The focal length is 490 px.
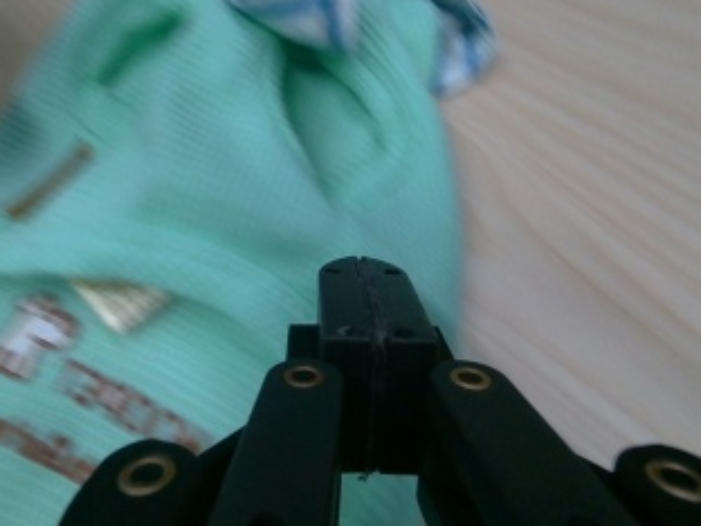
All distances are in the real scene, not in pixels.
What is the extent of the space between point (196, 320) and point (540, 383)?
0.086 m

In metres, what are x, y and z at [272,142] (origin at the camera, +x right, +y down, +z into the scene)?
(-0.022, -0.033, 0.133)

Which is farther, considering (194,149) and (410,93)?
(410,93)

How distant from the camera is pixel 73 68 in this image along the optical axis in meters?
0.162

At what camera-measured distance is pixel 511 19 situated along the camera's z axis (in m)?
0.186

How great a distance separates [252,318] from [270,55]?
0.100m

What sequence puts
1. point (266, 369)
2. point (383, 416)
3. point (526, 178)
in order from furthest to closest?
1. point (526, 178)
2. point (266, 369)
3. point (383, 416)

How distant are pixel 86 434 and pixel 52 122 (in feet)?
0.352

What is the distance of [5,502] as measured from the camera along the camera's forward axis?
11.0 cm

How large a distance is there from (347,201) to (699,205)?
104 mm

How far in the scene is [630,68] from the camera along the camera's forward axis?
17.5cm

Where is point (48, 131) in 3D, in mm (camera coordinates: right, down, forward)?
(-104, -45, 158)

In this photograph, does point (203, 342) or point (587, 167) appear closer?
point (203, 342)

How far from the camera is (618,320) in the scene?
134mm

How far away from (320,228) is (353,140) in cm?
4.9

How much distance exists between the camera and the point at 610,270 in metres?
0.141

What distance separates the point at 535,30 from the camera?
18.3 cm

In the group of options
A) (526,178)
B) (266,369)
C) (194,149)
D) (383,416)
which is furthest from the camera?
(526,178)

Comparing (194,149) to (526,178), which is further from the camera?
(526,178)

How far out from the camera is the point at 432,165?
5.88 inches

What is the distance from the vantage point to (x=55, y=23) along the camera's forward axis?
0.185 m

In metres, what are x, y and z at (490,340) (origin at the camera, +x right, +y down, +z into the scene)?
(0.036, 0.020, 0.131)
